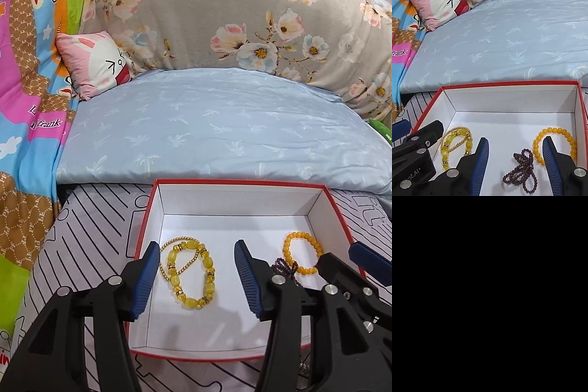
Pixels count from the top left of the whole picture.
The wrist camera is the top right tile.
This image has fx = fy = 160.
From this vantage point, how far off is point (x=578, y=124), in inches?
7.5 inches
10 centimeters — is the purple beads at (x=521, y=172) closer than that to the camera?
no
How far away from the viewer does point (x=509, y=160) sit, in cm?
21.3 centimeters
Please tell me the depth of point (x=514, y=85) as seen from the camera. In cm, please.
23.7 centimeters
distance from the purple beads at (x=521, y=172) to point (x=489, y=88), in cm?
13.4 centimeters
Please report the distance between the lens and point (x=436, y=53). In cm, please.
49.6 centimeters
